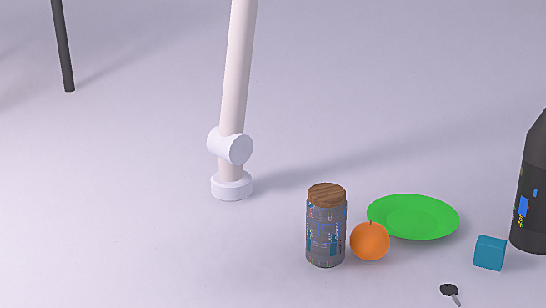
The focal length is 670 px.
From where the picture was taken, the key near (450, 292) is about 98.9 cm away.
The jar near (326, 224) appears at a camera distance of 101.3 cm.
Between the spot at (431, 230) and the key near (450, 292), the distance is 17.1 cm.
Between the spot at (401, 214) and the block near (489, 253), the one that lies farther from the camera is the spot at (401, 214).
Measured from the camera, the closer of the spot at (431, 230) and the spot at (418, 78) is the spot at (431, 230).
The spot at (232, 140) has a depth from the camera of 119.8 cm.
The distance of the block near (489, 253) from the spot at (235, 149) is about 46.1 cm.
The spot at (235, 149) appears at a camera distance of 120.7 cm.
